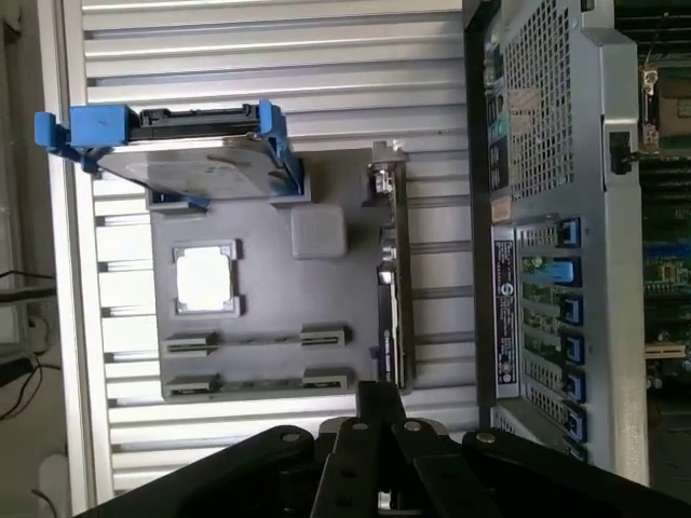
1. From the camera's viewpoint, is point <46, 488> closer in than point <642, 417>? Return a boolean.
false
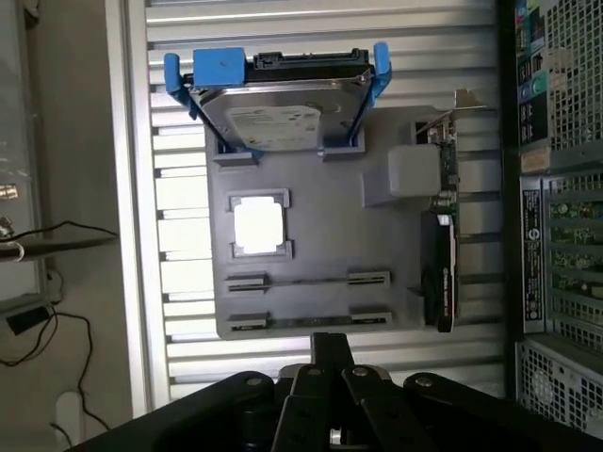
2. From the camera's viewpoint, is point <131, 168> closer in than point <100, 154>? Return a boolean.
true
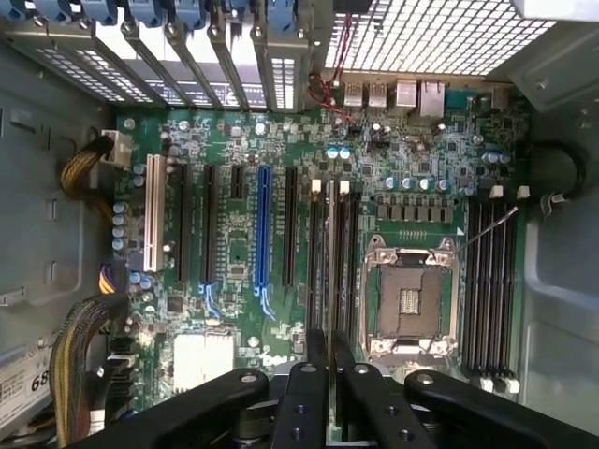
3. From the camera's viewpoint, is point <111, 72> closer in than point <479, 189>? Return a boolean.
true
